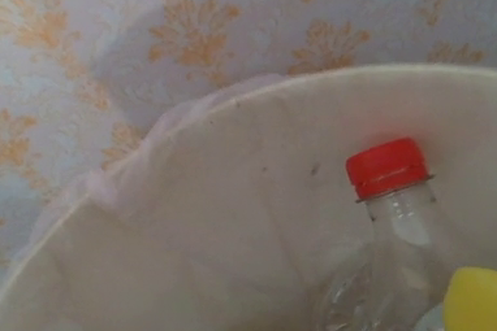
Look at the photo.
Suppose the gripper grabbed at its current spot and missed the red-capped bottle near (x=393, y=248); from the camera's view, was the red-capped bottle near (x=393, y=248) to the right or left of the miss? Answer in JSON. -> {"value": "right"}
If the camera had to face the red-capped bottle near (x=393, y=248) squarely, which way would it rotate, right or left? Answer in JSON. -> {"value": "right"}
